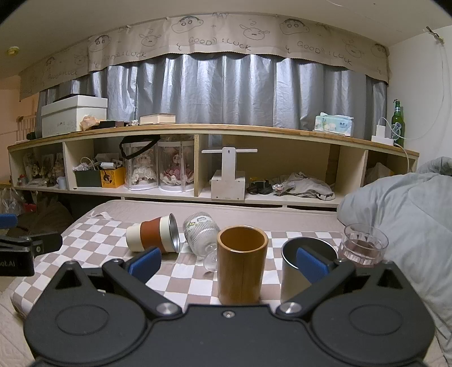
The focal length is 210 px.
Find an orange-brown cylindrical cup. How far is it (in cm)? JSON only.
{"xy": [242, 245], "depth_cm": 31.2}
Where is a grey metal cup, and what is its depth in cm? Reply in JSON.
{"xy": [294, 283], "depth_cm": 26.3}
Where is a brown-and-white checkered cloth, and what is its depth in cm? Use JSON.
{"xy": [93, 241], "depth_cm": 42.6}
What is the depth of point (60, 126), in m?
0.734
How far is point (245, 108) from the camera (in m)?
1.002
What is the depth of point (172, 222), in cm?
42.7
